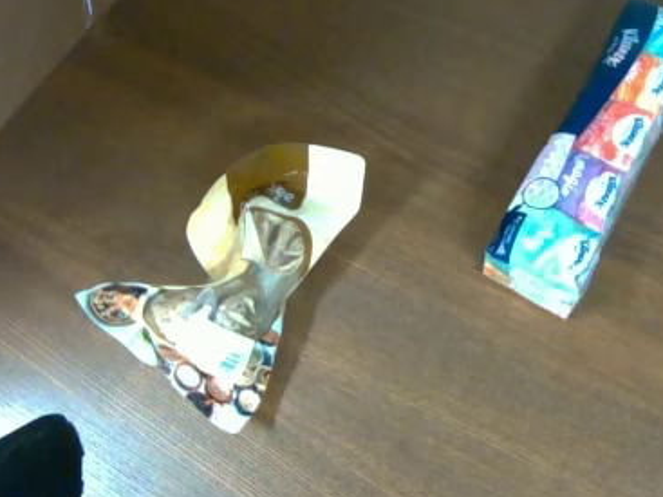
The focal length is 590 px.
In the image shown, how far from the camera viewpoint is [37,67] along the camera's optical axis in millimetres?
591

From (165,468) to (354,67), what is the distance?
0.365 metres

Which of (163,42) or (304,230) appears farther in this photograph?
(163,42)

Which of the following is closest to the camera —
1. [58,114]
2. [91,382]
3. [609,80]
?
[609,80]

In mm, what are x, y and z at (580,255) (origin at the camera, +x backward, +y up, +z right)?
(-374, -5, 168)

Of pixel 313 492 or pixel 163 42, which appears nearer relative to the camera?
pixel 313 492

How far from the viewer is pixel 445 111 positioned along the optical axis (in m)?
0.506

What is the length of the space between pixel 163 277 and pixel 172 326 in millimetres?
80

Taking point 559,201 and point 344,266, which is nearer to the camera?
point 559,201

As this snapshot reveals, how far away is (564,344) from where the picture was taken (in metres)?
0.414

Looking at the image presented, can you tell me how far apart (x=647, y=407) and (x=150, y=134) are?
0.470 m

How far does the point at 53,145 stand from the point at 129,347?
0.236m

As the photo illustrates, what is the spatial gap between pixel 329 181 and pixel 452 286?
4.89 inches

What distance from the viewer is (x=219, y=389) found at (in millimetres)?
435

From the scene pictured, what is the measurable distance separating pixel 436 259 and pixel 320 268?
0.302ft

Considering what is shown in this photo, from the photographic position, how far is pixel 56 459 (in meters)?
0.098

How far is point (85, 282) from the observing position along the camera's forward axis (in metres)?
0.513

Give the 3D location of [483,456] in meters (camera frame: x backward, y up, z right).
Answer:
(-0.399, -0.145, 0.106)

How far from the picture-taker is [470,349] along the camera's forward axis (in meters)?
0.427

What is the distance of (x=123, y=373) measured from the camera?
0.478 m

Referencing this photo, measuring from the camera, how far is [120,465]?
0.452 metres

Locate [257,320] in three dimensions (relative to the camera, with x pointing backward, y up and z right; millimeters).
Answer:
(-439, -52, -51)

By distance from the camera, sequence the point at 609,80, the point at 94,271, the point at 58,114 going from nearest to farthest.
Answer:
the point at 609,80
the point at 94,271
the point at 58,114
